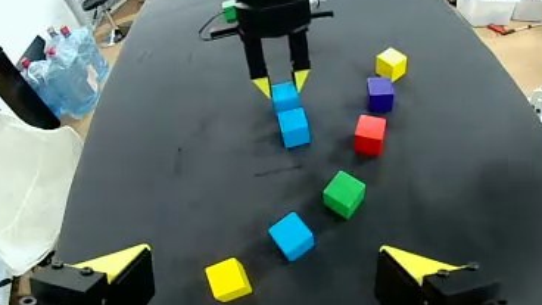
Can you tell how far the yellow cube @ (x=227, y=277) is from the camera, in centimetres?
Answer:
Around 25.3 centimetres.
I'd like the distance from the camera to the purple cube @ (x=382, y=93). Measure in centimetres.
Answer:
It's 34.4 centimetres away.
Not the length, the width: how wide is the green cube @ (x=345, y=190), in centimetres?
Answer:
Close to 3.4 centimetres.
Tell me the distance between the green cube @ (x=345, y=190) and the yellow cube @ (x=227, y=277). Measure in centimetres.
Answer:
13.5 centimetres or so.
